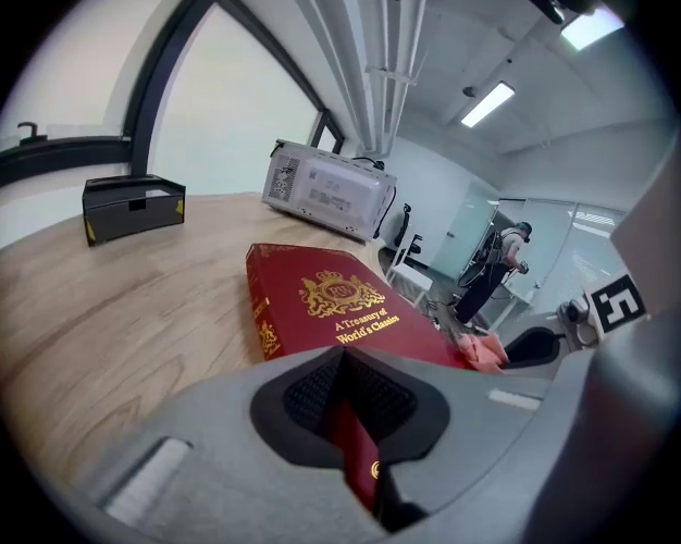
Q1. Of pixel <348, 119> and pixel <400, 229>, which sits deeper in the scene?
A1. pixel <400, 229>

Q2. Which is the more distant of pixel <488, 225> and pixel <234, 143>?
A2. pixel <488, 225>

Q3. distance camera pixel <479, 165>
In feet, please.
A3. 8.7

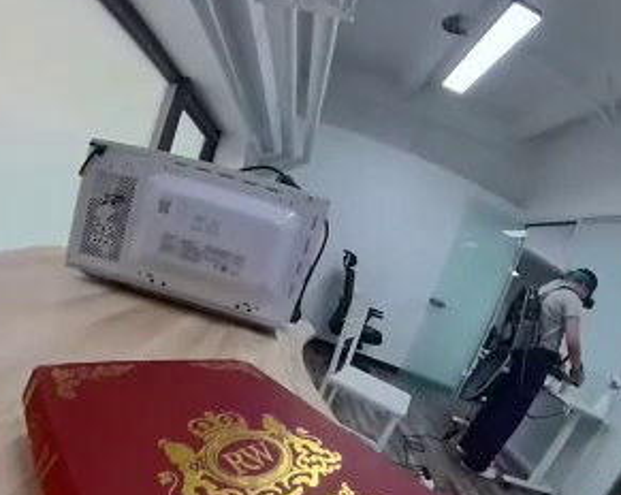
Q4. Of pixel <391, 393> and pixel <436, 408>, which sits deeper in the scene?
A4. pixel <436, 408>

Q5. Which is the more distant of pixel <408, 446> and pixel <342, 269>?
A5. pixel <342, 269>

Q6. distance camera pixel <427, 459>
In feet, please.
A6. 6.1

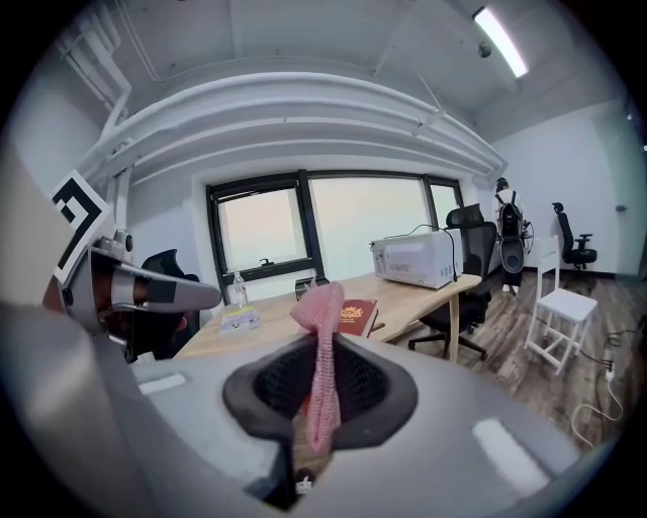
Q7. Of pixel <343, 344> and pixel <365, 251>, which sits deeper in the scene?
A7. pixel <365, 251>

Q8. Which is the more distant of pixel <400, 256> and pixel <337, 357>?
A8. pixel <400, 256>

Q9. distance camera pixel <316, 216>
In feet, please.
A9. 5.0

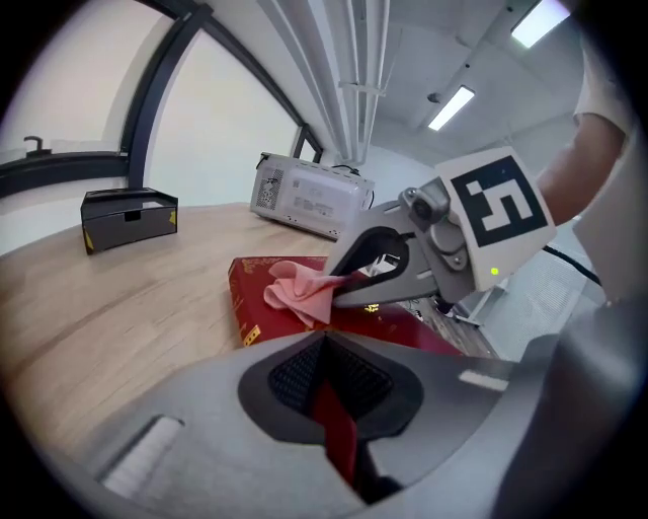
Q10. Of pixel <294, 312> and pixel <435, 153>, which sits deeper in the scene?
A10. pixel <435, 153>

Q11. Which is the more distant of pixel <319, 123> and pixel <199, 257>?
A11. pixel <319, 123>

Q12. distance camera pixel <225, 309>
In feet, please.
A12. 0.5

